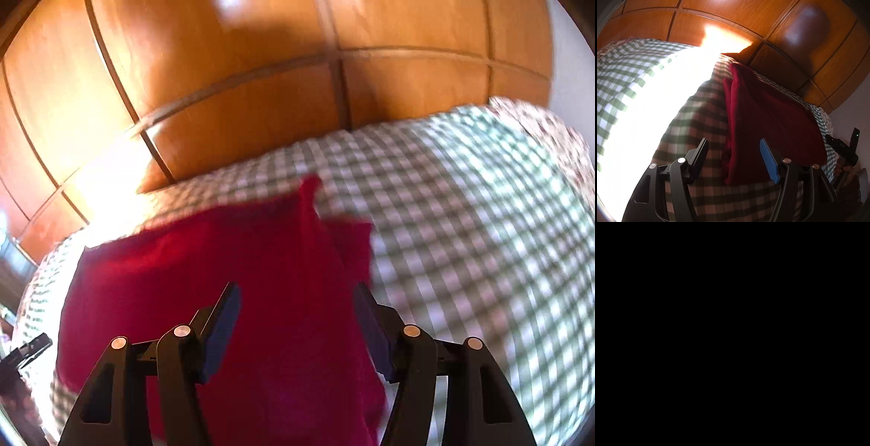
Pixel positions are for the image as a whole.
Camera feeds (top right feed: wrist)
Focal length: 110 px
Of the surface at (x=805, y=168) and the surface at (x=694, y=127), the camera is farther from the surface at (x=694, y=127).
The surface at (x=730, y=174) and the surface at (x=788, y=83) differ in depth, and the closer of them is the surface at (x=730, y=174).
Of the surface at (x=738, y=53) and the surface at (x=731, y=34), the camera is closer to the surface at (x=731, y=34).
Relative to the camera, the surface at (x=694, y=118) sits at a depth of sixteen centimetres.
